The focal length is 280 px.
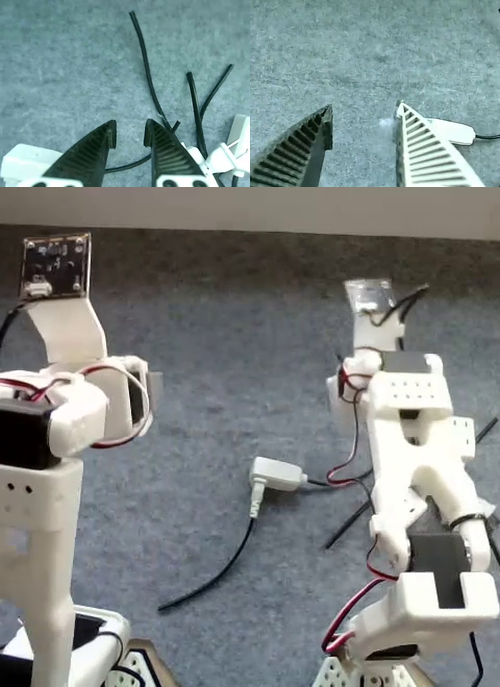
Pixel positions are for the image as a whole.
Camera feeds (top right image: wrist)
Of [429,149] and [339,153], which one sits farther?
[339,153]

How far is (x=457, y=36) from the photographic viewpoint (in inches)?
13.33

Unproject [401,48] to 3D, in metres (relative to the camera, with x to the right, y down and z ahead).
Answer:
(0.030, -0.052, 0.321)

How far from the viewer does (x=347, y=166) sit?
0.289 meters

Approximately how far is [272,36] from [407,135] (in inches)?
9.12

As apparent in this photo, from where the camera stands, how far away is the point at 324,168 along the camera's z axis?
0.284 m

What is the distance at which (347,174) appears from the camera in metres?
0.288

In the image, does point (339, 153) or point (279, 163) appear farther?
point (339, 153)

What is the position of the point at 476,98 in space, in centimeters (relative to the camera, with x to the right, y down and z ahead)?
(11.4, 0.5, 33.2)

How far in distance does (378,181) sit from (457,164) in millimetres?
212

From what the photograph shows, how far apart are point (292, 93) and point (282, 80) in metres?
0.018

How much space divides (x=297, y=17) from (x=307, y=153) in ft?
0.763

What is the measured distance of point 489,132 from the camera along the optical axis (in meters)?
0.329

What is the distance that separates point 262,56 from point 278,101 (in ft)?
0.170

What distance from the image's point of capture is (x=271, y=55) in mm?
287

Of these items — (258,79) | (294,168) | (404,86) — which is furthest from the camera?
(404,86)

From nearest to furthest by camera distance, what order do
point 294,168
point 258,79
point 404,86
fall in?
point 294,168, point 258,79, point 404,86

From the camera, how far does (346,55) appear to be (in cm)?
30.6

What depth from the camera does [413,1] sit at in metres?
0.334

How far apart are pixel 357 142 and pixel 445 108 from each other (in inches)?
4.16

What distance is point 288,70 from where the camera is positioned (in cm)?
28.9

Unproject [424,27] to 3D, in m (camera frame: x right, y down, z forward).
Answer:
(0.059, -0.077, 0.332)
